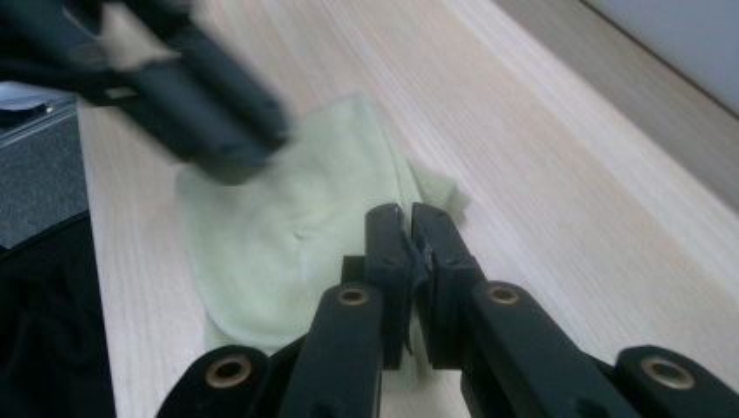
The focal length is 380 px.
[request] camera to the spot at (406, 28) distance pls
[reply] 7.4 inches
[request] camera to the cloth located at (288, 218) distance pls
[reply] 5.5 inches
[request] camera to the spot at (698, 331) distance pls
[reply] 4.5 inches
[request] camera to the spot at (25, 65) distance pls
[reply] 3.2 inches
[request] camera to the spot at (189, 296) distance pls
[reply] 5.5 inches
